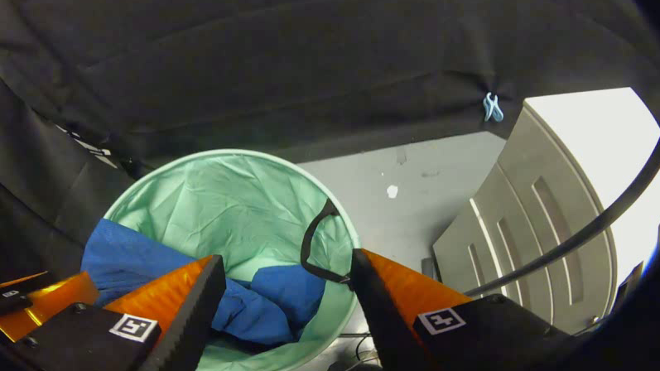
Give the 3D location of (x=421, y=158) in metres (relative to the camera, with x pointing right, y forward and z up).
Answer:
(0.407, 1.114, 0.120)

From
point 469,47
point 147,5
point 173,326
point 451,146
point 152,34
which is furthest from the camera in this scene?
point 451,146

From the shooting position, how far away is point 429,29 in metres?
0.684

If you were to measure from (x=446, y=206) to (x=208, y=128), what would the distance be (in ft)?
3.118

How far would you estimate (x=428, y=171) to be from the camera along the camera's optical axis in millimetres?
1070

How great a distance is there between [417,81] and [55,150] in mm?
1383

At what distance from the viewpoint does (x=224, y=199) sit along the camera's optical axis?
0.506 meters

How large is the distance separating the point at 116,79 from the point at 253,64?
0.452 metres

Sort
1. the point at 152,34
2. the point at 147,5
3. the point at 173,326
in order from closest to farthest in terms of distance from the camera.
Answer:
the point at 173,326, the point at 147,5, the point at 152,34

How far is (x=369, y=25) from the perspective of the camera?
0.639 m

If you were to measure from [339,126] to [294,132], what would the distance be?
0.574 ft

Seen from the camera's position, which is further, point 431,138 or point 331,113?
point 431,138

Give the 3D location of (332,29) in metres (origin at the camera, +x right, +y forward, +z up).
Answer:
(0.027, 0.627, 0.490)

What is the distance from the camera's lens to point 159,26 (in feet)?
1.542

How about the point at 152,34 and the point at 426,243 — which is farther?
the point at 426,243

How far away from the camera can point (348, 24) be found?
2.045ft

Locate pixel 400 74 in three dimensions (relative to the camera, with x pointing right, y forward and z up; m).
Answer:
(0.262, 0.833, 0.422)

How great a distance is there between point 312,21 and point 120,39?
561 mm

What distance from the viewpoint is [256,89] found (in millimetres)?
755

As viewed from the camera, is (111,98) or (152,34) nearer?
(152,34)

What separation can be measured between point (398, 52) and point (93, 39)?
3.148ft

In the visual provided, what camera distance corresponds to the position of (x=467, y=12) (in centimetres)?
63.2

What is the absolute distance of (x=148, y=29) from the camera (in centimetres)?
46.7
